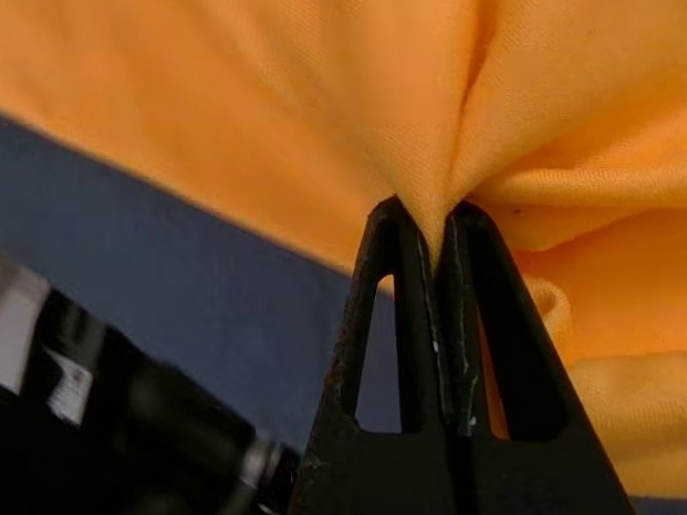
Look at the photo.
Estimate the camera's range to pixel <587, 104>.
A: 19.0 centimeters
B: 13.1 centimeters
B: 13.1 centimeters
So how far away from us is pixel <232, 297> in this picture?
A: 10.3 centimeters
B: 22.0 centimeters
B: 22.0 centimeters
depth of pixel <243, 17>
A: 25.1 centimeters
B: 14.6 centimeters
C: 43.0 centimeters
D: 8.5 centimeters
B: 14.6 centimeters
